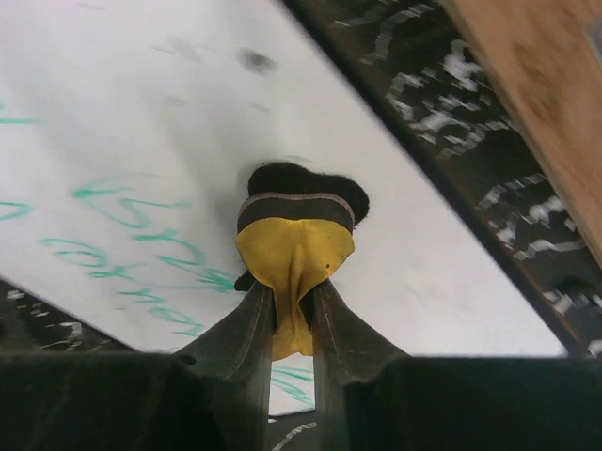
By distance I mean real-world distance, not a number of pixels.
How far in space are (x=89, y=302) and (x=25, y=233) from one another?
1.98 inches

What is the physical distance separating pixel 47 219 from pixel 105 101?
0.067m

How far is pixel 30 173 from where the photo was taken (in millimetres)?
147

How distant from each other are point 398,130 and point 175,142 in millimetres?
173

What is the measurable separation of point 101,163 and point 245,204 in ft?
0.172

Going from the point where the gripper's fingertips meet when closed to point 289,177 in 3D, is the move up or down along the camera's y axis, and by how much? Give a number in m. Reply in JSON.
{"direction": "up", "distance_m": 0.035}

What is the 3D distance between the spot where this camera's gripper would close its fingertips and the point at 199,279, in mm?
44

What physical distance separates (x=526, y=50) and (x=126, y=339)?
0.973 feet

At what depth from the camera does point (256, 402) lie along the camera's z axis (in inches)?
2.92

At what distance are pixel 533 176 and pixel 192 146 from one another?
0.250 metres

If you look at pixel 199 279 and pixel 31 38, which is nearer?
pixel 31 38

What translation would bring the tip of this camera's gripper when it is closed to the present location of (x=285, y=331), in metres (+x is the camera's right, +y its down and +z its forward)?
(0.004, 0.015, -0.018)

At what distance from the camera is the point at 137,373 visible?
1.30 inches

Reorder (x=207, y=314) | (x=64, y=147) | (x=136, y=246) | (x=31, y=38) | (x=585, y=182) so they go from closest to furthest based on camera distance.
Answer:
(x=31, y=38), (x=64, y=147), (x=136, y=246), (x=207, y=314), (x=585, y=182)

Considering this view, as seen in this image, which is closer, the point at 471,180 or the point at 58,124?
the point at 58,124

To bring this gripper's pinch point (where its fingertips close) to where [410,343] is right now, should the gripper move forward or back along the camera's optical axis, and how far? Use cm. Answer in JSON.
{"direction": "forward", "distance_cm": 4.5}

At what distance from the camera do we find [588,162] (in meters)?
0.275

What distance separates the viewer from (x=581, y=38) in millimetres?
256

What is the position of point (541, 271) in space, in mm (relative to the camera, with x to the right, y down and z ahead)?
(178, 34, 300)

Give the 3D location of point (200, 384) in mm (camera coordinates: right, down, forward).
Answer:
(-11, 17, 43)

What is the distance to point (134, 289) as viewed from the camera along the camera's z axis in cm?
18.8

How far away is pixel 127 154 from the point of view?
0.439 feet

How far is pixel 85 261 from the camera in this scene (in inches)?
7.03

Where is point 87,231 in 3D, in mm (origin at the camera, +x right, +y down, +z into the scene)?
(-85, 2, 162)

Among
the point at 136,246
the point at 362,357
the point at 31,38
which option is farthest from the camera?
the point at 136,246

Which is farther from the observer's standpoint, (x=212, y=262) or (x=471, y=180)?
(x=471, y=180)

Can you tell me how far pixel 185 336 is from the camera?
0.711 feet
